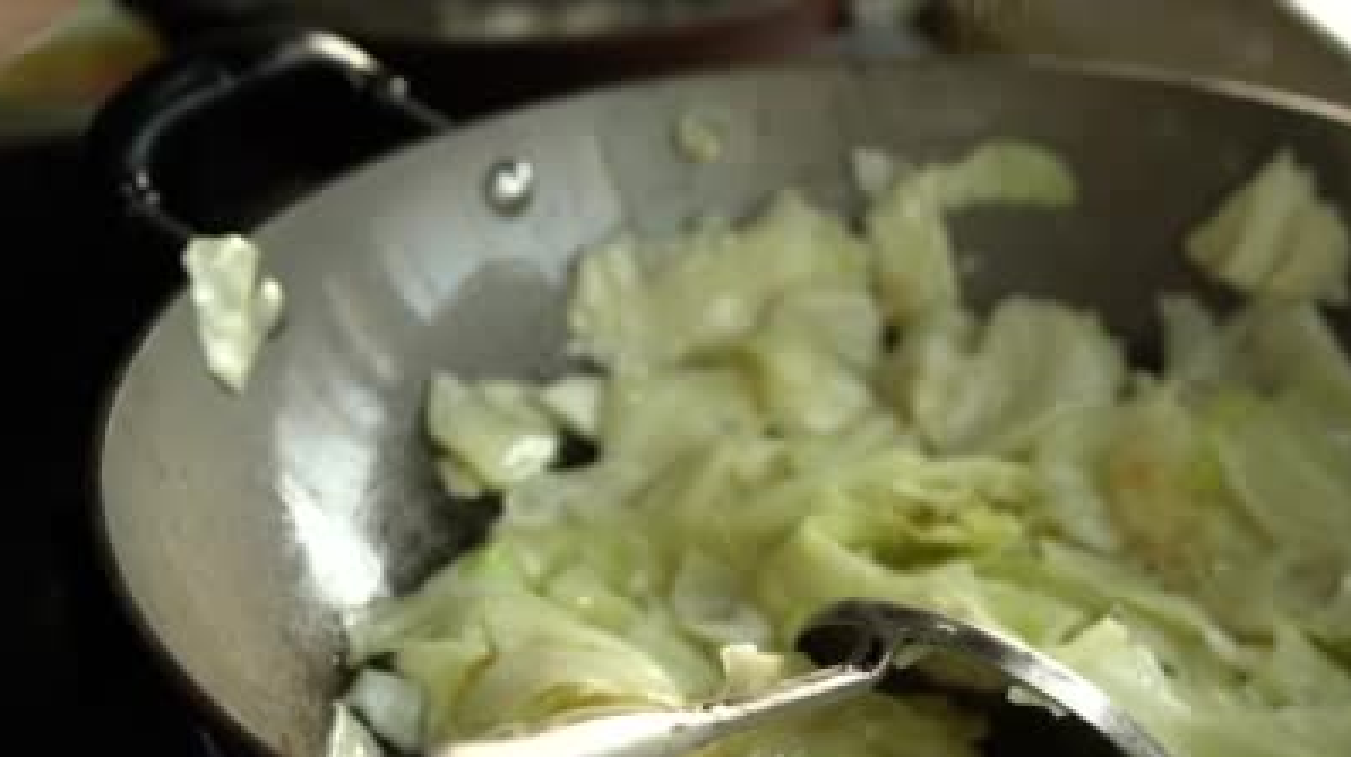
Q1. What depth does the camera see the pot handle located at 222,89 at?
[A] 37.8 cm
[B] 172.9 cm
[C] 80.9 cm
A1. [C] 80.9 cm

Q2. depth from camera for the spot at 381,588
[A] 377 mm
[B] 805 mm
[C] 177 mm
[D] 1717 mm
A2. [B] 805 mm

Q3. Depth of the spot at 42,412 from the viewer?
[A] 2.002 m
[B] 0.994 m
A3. [B] 0.994 m

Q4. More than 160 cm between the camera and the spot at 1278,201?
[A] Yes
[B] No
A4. [B] No

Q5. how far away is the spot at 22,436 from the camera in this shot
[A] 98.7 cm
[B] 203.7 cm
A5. [A] 98.7 cm

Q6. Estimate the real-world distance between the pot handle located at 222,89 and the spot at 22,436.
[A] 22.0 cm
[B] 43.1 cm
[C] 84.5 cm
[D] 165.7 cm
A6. [A] 22.0 cm

